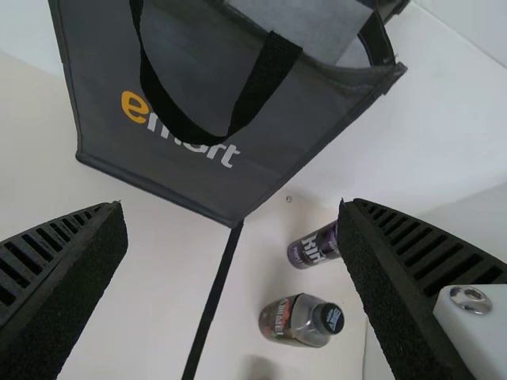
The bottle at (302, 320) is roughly 68mm across.
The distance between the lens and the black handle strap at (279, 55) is 229mm.
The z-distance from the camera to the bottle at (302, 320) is 419mm.
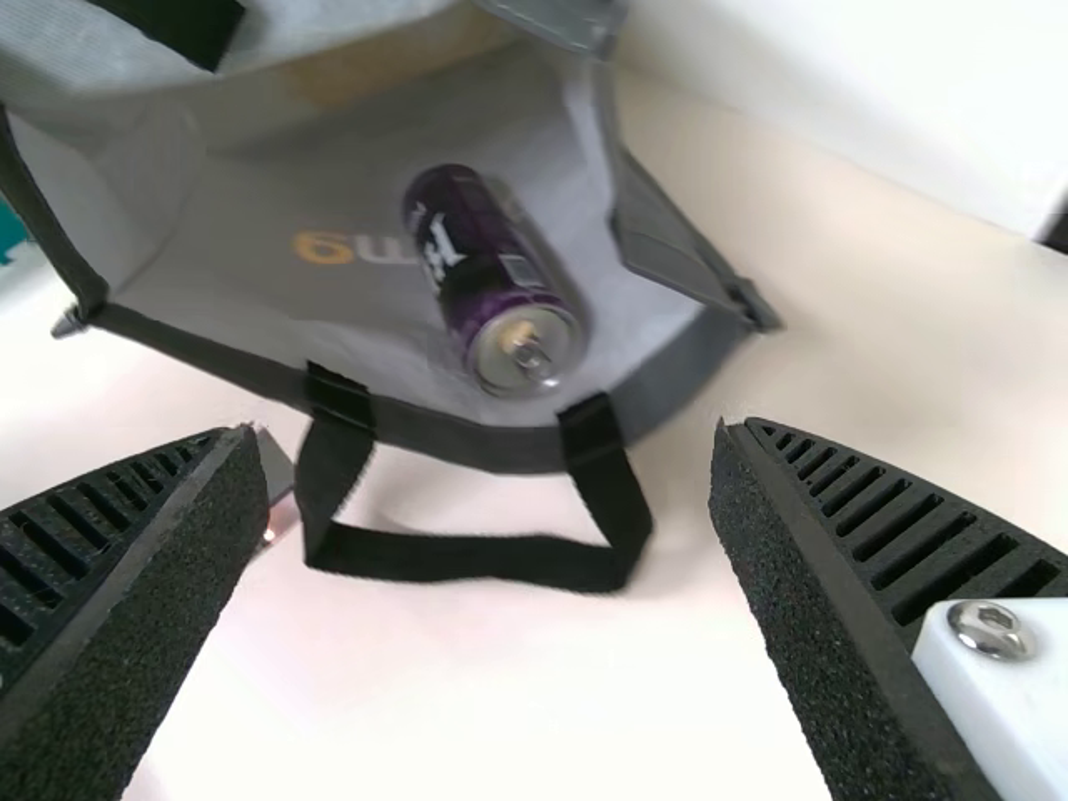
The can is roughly 52mm across.
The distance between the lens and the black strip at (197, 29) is 191mm.
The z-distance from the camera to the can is 291mm.
